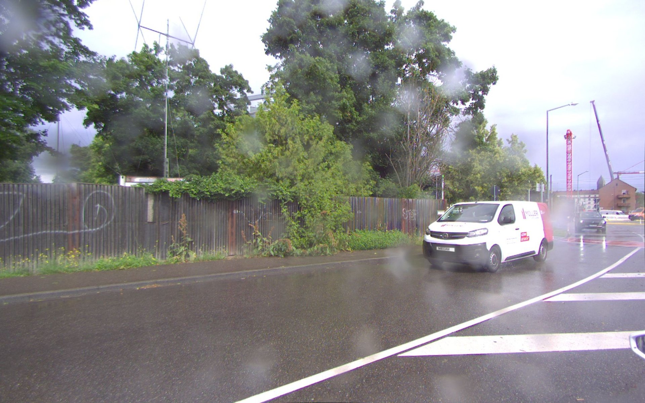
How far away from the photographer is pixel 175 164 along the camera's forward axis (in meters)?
24.7

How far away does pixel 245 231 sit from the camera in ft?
35.5

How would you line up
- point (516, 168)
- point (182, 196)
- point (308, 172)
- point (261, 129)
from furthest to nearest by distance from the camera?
1. point (516, 168)
2. point (261, 129)
3. point (308, 172)
4. point (182, 196)

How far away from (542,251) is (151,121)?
27.4 m

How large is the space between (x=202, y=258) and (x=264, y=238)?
1.88 metres

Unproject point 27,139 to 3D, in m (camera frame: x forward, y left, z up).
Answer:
(16.70, 15.02, 3.15)

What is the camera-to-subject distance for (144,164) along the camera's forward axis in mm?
25969

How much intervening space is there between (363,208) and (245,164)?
239 inches

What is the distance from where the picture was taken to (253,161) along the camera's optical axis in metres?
15.1

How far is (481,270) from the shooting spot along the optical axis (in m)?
8.78

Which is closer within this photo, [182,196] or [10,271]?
[10,271]

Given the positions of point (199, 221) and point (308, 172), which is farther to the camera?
point (308, 172)

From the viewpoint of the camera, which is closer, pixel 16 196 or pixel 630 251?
pixel 16 196

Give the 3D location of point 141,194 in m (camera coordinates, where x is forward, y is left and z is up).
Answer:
(8.99, 4.98, 0.25)

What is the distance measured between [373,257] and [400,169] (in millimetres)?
9649

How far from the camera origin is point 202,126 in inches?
1019

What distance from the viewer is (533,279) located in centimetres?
1042

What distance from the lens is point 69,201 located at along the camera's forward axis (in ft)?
26.7

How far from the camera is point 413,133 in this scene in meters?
17.2

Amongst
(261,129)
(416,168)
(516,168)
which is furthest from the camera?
(516,168)

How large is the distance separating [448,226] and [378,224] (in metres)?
4.74

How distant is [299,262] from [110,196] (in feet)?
18.6

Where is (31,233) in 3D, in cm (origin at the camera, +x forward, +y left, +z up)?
(767, 681, -65)
